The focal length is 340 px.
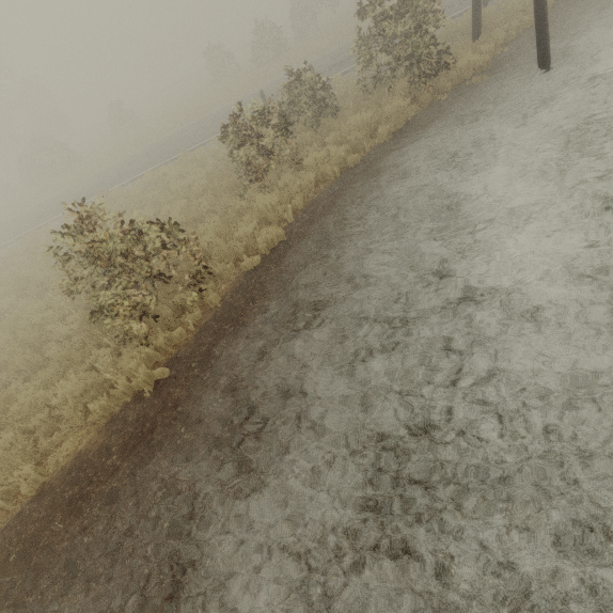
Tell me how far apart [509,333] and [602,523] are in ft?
6.95

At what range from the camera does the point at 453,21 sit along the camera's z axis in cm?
1451

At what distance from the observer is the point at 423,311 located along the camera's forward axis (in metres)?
5.16

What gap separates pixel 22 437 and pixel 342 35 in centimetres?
2859

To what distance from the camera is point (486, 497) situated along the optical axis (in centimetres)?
331

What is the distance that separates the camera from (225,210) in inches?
384

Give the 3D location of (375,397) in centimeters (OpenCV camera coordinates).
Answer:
(88, 118, 441)

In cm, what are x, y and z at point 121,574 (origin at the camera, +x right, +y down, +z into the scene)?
(-219, 316, 385)

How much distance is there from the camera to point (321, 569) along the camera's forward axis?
329cm

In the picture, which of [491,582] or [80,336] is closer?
[491,582]

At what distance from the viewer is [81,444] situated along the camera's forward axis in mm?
5521

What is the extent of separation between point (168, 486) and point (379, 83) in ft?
44.0

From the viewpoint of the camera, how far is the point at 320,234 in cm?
760

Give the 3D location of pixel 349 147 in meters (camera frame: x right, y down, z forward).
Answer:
(1.20, -4.44, 9.81)

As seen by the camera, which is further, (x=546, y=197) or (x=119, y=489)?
(x=546, y=197)

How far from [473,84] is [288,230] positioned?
7341mm

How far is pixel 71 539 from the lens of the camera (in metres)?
4.36

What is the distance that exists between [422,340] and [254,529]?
3.17 m

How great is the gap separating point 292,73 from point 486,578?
1319 cm

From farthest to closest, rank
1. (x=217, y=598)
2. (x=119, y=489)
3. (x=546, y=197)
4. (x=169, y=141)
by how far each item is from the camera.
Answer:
(x=169, y=141), (x=546, y=197), (x=119, y=489), (x=217, y=598)

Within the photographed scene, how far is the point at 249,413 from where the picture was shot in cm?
485

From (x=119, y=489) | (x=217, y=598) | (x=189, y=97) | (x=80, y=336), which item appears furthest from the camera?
(x=189, y=97)

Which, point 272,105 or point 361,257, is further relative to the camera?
point 272,105
